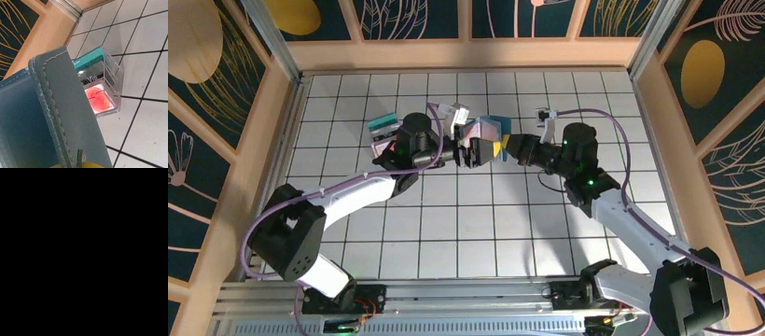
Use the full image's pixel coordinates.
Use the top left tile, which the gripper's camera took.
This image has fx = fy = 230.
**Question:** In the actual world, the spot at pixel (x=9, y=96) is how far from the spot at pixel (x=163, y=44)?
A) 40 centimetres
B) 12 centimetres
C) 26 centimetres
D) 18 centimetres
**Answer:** A) 40 centimetres

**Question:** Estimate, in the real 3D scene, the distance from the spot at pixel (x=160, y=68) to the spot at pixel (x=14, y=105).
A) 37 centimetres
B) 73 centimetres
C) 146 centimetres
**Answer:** A) 37 centimetres

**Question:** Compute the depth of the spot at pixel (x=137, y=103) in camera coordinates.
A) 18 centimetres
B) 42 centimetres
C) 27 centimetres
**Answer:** B) 42 centimetres

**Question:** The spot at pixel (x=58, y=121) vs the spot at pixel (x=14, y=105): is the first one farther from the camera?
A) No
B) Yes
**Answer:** A) No

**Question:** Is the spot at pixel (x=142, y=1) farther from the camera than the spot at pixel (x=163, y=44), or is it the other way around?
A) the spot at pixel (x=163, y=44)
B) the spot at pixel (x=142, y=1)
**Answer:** B) the spot at pixel (x=142, y=1)

